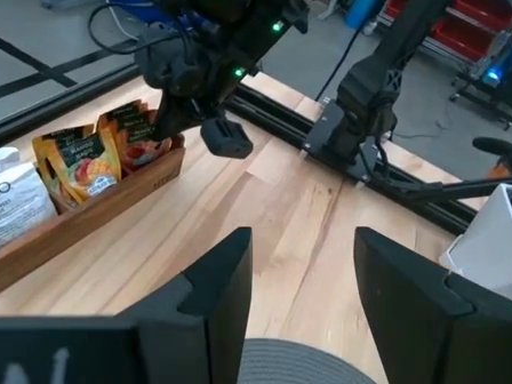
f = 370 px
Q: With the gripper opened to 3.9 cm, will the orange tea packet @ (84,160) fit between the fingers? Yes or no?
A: no
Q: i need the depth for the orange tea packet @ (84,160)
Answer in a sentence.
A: It's roughly 38.1 cm from the lens.
